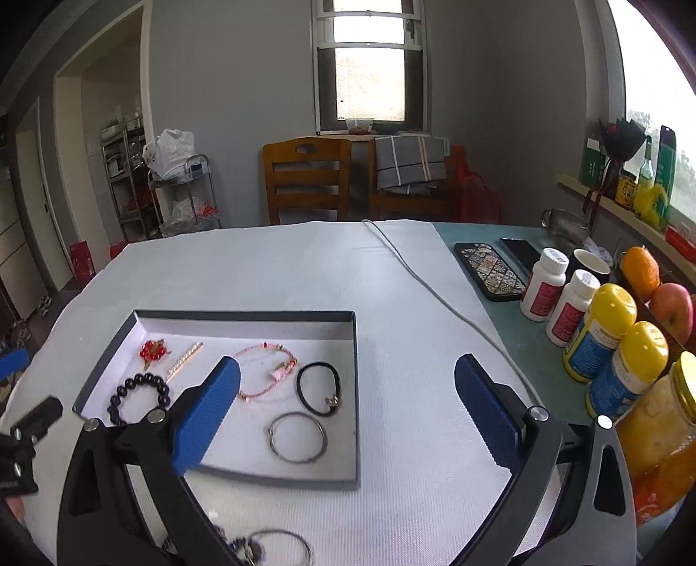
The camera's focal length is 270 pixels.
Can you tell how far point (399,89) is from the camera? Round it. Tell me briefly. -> Point (399,89) sits about 41 in away.
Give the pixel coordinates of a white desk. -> (304,269)
